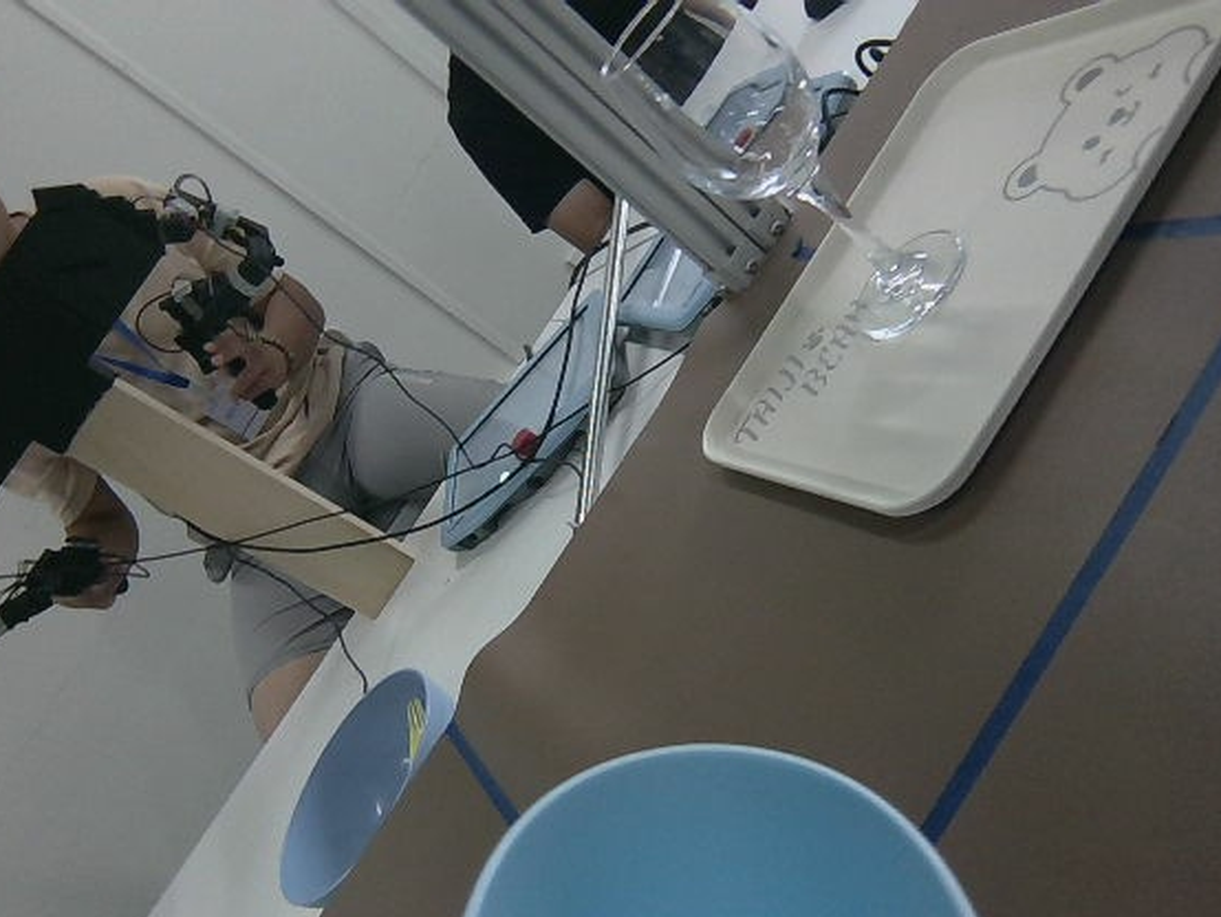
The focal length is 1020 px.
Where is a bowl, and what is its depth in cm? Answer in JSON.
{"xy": [380, 748], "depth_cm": 87.8}
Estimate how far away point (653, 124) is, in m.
0.48
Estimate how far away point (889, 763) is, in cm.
39.6
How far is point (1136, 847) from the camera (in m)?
0.31
